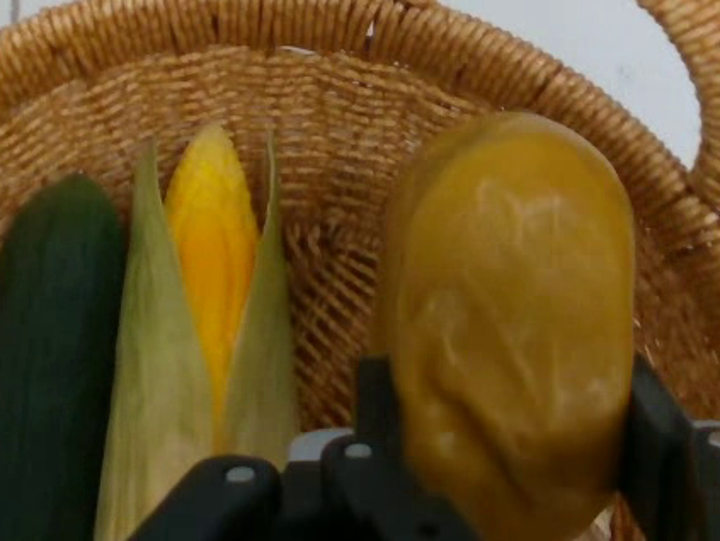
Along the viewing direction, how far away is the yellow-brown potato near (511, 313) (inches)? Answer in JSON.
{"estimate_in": 6.6}
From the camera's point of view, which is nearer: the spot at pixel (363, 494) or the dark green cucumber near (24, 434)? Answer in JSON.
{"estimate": "spot at pixel (363, 494)"}
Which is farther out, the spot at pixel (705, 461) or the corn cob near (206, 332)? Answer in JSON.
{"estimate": "corn cob near (206, 332)"}
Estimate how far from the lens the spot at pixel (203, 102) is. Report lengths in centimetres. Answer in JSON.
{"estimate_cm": 27.8}
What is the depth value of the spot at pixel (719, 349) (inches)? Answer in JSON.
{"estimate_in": 9.5}
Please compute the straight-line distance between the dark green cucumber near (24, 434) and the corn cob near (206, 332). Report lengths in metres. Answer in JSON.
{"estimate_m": 0.053}
